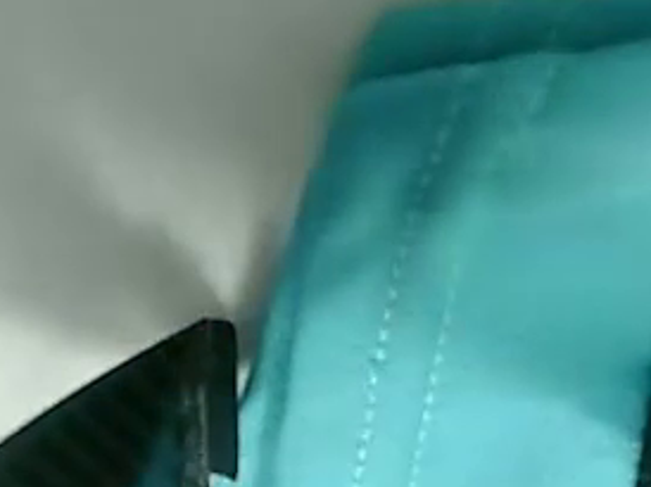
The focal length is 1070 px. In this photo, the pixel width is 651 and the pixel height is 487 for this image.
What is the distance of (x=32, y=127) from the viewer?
10.4cm

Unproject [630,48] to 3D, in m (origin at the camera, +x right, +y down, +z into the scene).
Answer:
(0.028, -0.018, 0.098)

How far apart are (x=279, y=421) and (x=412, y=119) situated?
0.130 ft

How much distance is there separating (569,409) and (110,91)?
0.06 metres

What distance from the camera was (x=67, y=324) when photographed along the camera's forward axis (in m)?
0.12

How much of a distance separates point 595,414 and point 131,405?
0.164 feet

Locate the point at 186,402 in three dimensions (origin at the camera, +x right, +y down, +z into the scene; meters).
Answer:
(-0.015, 0.017, 0.116)

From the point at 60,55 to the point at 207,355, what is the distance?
0.04 metres

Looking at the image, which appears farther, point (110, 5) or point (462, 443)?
point (462, 443)

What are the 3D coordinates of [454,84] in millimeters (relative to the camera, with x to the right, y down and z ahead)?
(12, -15, 100)

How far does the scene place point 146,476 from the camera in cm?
10.4

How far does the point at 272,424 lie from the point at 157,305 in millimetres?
20

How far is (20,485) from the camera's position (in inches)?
3.89

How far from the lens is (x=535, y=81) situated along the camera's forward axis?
0.10 metres

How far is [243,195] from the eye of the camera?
0.11 metres

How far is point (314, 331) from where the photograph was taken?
0.11 metres

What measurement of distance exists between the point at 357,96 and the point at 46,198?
0.110 ft

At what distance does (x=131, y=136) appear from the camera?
0.10 meters

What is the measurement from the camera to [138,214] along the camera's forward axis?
0.11 meters

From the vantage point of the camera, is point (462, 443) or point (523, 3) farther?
point (462, 443)
